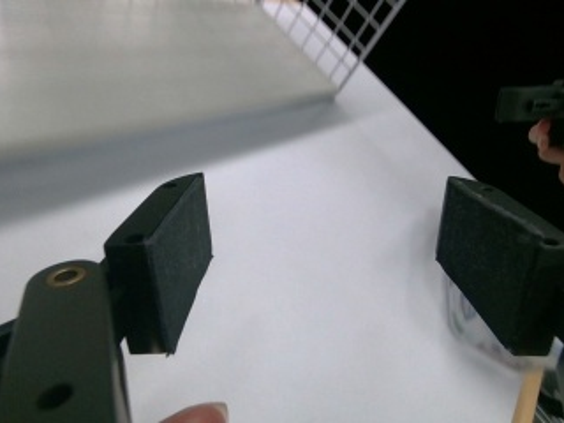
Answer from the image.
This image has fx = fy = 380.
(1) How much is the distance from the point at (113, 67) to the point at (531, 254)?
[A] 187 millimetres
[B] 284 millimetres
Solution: B
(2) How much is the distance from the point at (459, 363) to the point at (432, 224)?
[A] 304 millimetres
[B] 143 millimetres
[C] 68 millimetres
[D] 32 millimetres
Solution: B
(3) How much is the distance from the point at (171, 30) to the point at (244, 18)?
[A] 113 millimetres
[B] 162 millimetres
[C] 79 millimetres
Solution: A
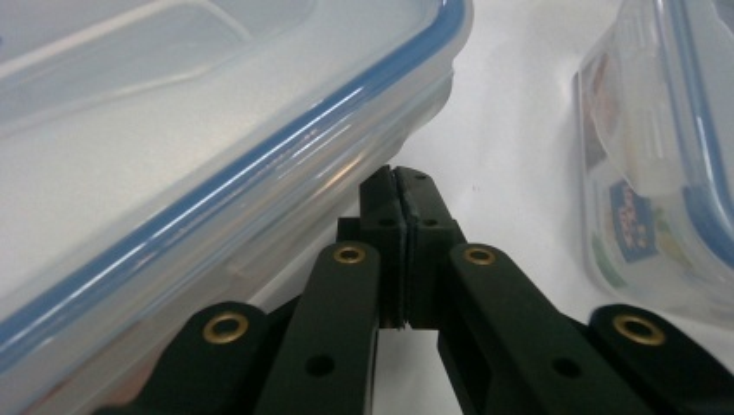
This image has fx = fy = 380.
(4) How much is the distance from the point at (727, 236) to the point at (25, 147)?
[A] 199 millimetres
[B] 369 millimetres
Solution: A
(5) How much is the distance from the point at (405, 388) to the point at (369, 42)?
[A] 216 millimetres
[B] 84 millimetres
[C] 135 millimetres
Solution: C
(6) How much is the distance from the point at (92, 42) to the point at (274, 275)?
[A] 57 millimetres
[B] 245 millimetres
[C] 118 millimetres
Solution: C
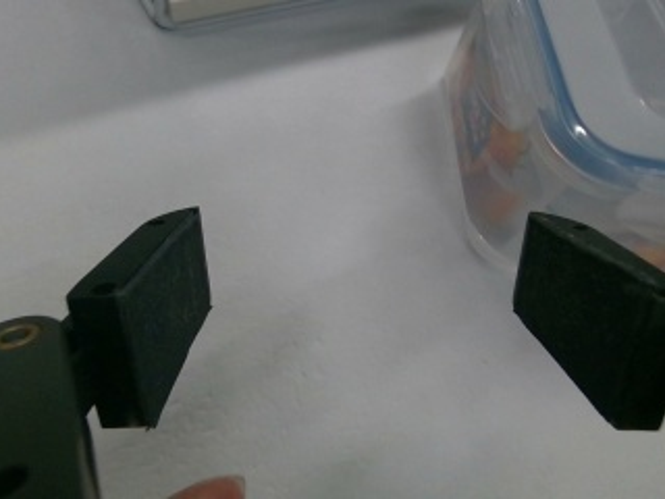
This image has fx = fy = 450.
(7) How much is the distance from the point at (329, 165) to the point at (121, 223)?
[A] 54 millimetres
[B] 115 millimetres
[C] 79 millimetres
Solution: C
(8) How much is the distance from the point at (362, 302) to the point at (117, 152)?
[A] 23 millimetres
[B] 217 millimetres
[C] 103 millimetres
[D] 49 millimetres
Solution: C
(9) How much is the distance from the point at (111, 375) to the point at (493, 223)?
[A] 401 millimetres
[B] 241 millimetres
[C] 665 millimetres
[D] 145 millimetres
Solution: D
